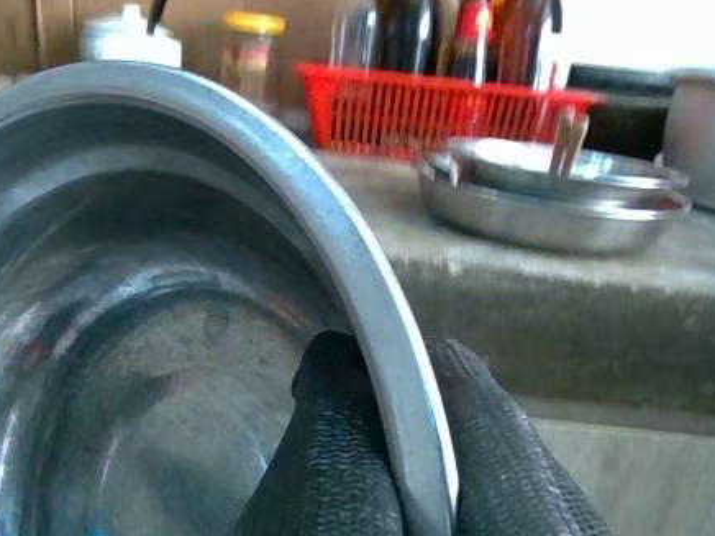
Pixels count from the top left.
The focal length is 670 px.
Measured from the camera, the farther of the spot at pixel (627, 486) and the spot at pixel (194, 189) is the spot at pixel (627, 486).
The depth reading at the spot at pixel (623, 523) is 0.418 m.
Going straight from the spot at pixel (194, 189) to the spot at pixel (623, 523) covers 0.398 m.
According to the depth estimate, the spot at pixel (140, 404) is 0.143 m from the camera.
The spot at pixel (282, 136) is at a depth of 0.078 m.
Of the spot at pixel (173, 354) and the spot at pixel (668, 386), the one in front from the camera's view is the spot at pixel (173, 354).
